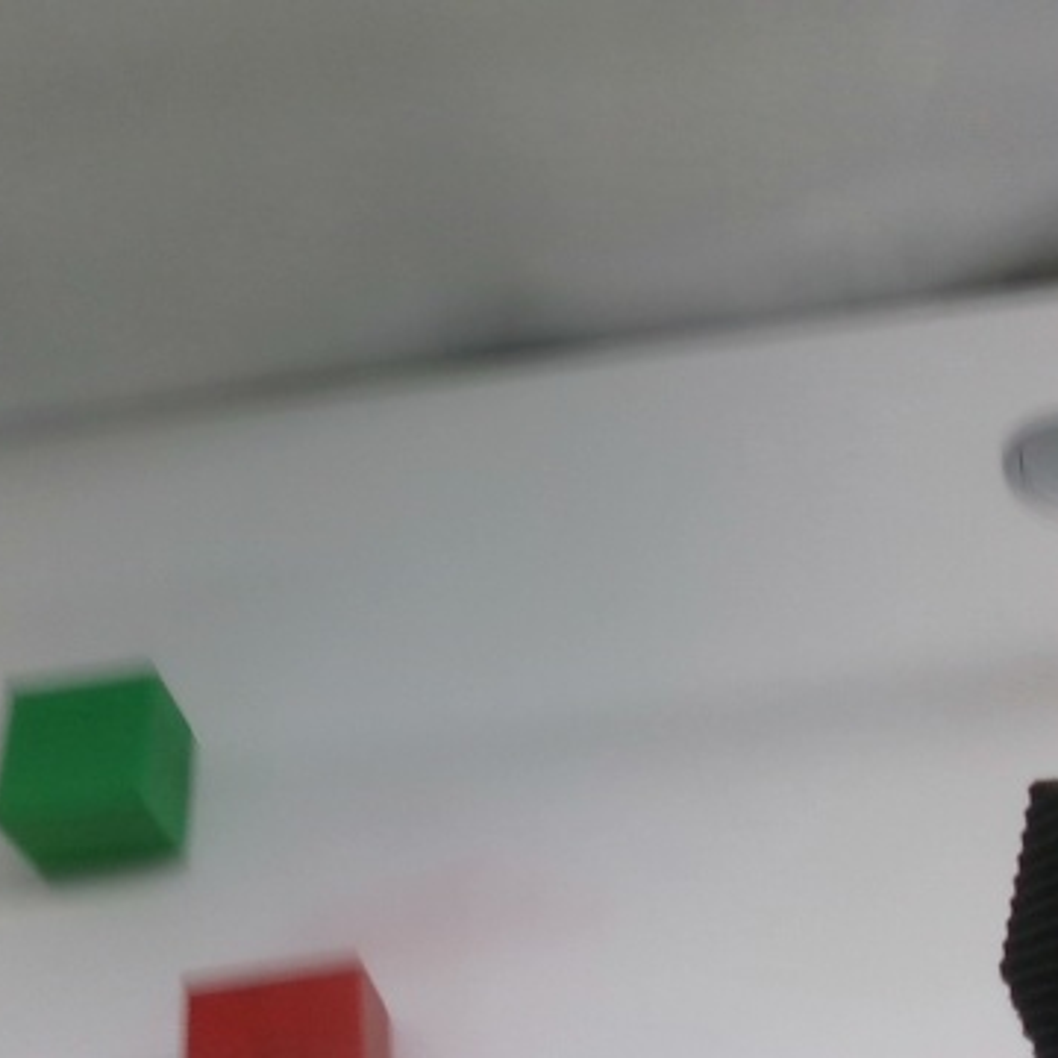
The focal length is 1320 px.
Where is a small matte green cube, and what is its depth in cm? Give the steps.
Pixel: (89, 806)
Endpoints: (79, 682), (105, 869)
Size in pixels = √((105 - 79)² + (869 - 682)²) = 189 px
Physical size ≈ 6.5 cm
Depth = focal length × physical size / size in pixels = 1320 × 6.5 / 189 = 45.4 cm
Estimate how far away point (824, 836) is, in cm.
43.4
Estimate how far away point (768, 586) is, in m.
0.503
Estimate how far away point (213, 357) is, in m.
0.591
